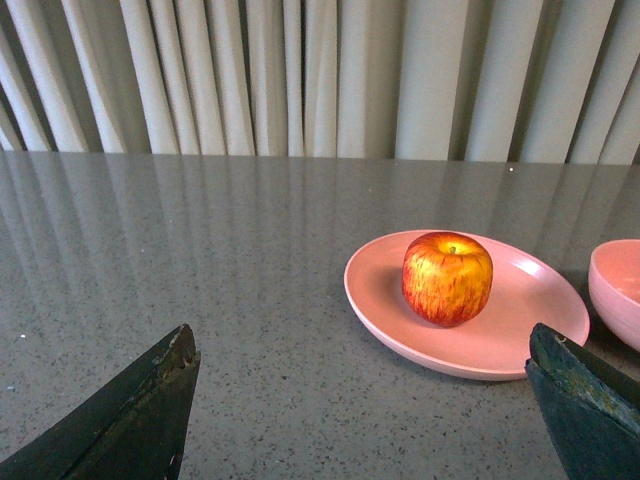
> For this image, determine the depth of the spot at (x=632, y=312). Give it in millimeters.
roughly 276 mm
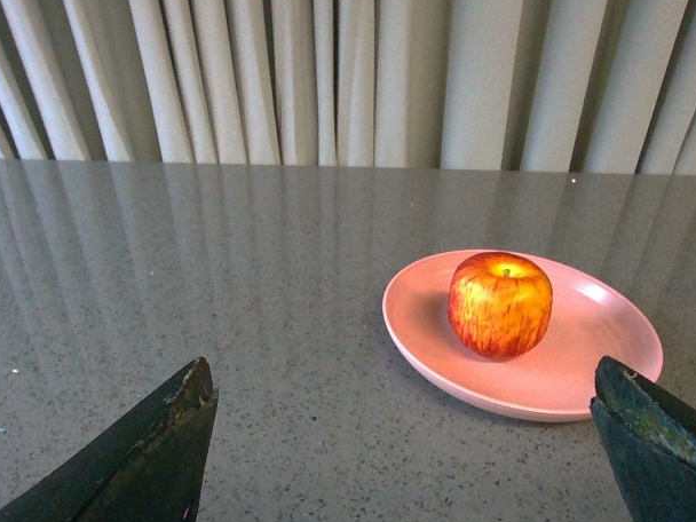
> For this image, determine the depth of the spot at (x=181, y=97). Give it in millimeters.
roughly 709 mm
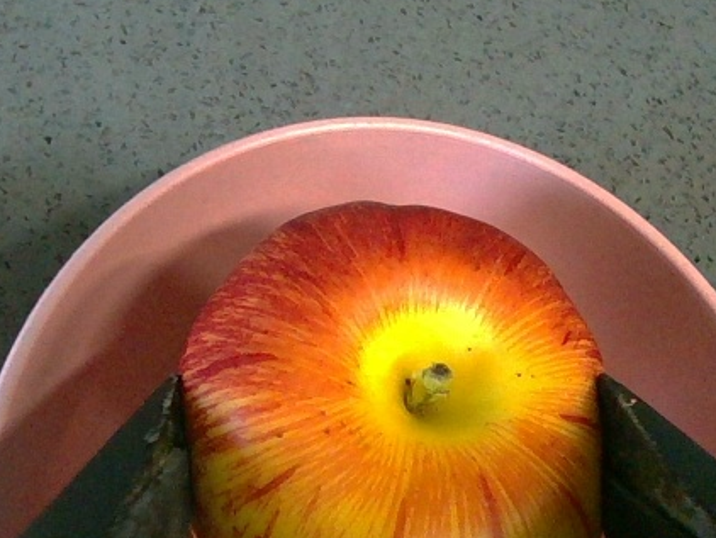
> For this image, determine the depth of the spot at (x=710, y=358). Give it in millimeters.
roughly 124 mm
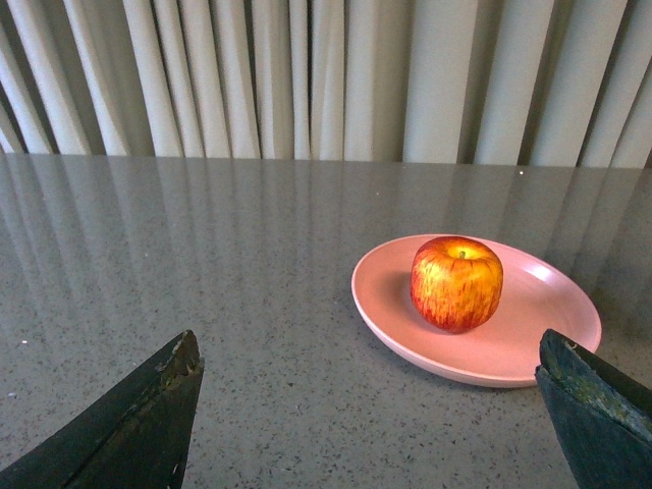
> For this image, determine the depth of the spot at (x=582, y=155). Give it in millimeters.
roughly 730 mm
